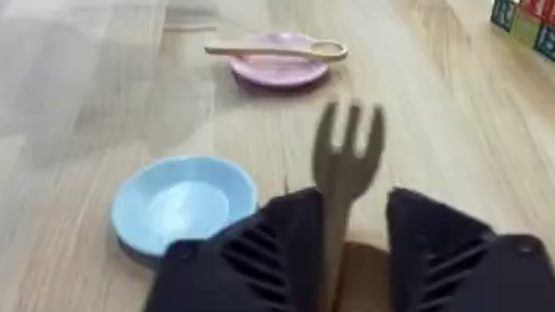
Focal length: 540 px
[request] What is the depth value of the spot at (x=73, y=176)?
A) 346 millimetres
B) 751 millimetres
[reply] A)
[request] Tell me if the spot at (x=24, y=296) is farther away than the worktop @ (x=24, y=82).
A) No
B) Yes
[reply] A)
[request] Where along the depth axis is the container @ (x=360, y=305), counting from the camera?
A) 138 millimetres
B) 81 millimetres
C) 235 millimetres
[reply] C)
